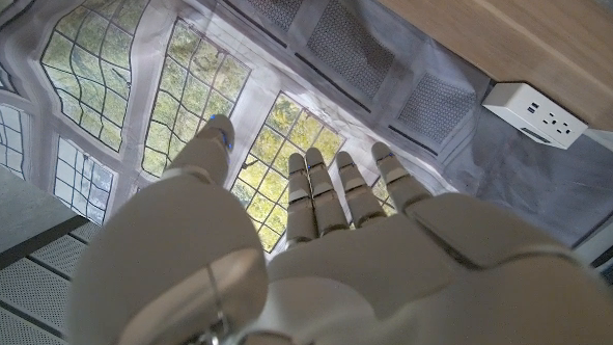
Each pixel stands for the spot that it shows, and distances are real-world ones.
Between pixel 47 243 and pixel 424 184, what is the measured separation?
1.826m

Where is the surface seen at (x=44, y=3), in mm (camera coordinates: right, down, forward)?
(-553, -326, 480)

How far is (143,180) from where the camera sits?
1.940 feet

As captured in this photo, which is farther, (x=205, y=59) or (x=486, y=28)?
(x=205, y=59)

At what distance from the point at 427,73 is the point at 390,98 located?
8.6cm

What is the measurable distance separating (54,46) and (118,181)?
29.4 centimetres

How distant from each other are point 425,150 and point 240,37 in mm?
440

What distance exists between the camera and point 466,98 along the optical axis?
0.466 metres

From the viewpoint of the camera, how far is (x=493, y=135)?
1.578 feet

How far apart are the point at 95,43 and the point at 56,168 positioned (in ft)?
1.328

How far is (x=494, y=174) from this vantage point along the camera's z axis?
1.608ft

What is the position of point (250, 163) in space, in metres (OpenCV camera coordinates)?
(-0.126, -0.018, 0.515)

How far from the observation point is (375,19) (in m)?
0.470

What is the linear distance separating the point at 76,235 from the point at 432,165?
6.044 ft

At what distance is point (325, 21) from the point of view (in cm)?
44.6

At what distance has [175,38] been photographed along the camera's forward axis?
0.444 meters

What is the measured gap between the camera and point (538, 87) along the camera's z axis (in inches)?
15.73

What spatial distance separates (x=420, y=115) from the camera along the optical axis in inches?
19.97

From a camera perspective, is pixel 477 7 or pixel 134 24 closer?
pixel 477 7

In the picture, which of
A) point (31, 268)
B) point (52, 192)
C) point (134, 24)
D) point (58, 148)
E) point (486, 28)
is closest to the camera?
point (486, 28)

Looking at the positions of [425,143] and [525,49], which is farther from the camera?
[425,143]

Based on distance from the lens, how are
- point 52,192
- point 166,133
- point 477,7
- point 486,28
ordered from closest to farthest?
point 477,7 → point 486,28 → point 166,133 → point 52,192

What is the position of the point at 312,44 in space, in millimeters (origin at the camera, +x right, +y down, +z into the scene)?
(11, -225, 448)
